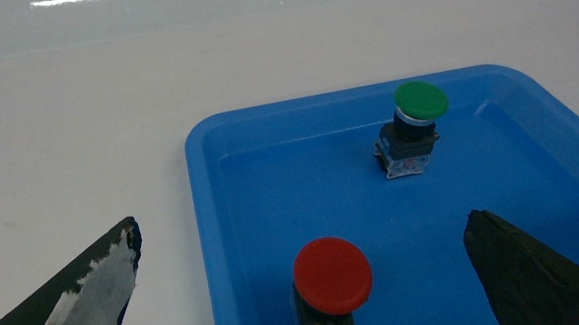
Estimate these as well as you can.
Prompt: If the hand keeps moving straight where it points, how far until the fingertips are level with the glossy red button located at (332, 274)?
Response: Close to 0.057 m.

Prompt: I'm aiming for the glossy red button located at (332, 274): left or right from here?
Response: Right for the glossy red button located at (332, 274).

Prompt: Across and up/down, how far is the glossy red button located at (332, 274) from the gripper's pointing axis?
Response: You'd move 0.020 m right and 0.081 m down.

